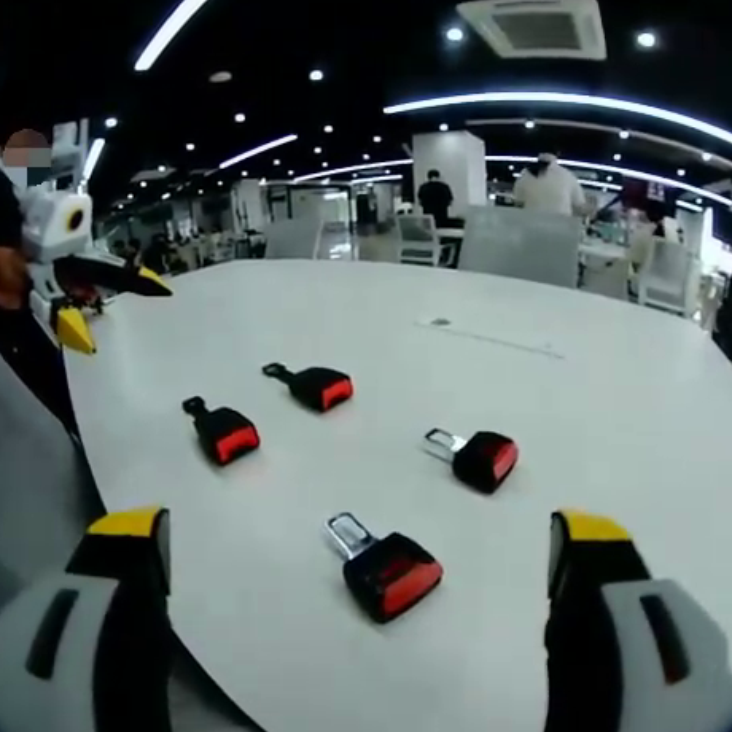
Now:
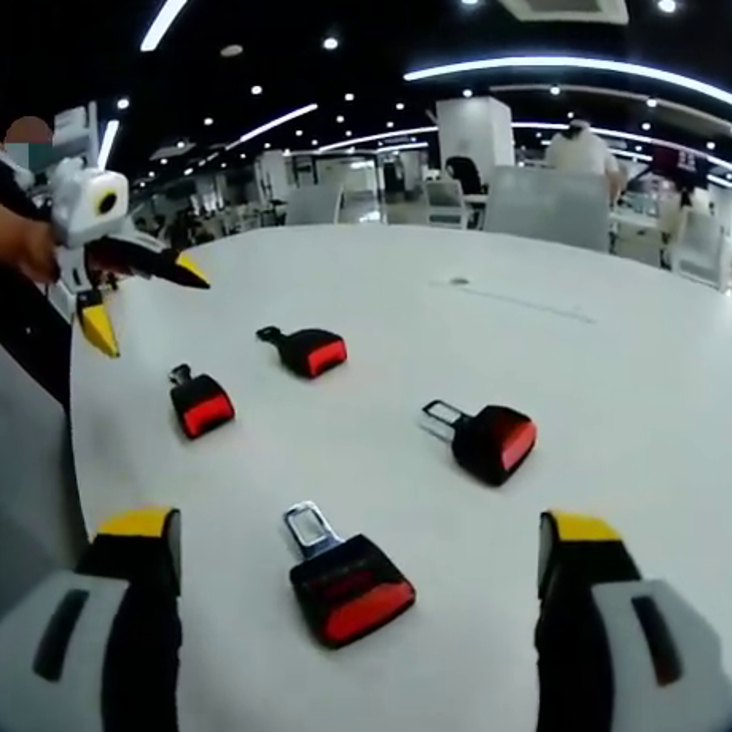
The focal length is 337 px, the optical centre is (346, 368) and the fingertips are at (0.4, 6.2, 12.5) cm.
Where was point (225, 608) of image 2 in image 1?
[281, 602]
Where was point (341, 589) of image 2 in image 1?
[388, 572]
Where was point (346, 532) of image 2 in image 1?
[376, 534]
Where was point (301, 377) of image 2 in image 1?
[313, 411]
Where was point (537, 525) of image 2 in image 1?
[547, 525]
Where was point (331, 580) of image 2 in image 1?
[379, 566]
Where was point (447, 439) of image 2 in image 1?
[448, 460]
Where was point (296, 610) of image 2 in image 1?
[346, 594]
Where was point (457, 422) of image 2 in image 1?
[454, 446]
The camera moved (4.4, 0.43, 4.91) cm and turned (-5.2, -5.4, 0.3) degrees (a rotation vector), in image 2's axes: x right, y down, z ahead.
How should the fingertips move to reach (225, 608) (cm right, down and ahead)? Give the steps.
In image 1: (281, 602)
Lens distortion: too large to triangulate
Depth: about 14.1 cm
Right of the camera: about -6.7 cm
Down from the camera: about 13.2 cm
From the fingertips = (right, down, depth) - fingertips = (-6.7, 13.2, 14.1) - (0.4, 6.2, 12.5) = (-7.1, 7.0, 1.6) cm
Between the fingers? no
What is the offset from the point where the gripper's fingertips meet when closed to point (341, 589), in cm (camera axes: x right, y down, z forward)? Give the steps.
In image 1: (388, 572)
Lens distortion: too large to triangulate
Depth: about 12.8 cm
Right of the camera: about -0.2 cm
Down from the camera: about 10.0 cm
From the fingertips = (right, down, depth) - fingertips = (-0.2, 10.0, 12.8) - (0.4, 6.2, 12.5) = (-0.6, 3.8, 0.3) cm
Between the fingers? no
